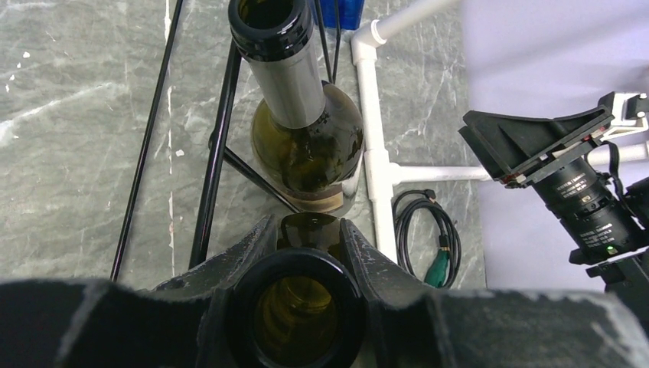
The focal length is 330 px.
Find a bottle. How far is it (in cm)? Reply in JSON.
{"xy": [307, 120], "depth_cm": 16.5}
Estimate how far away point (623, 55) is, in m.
0.552
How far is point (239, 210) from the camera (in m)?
0.343
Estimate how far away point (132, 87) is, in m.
0.289
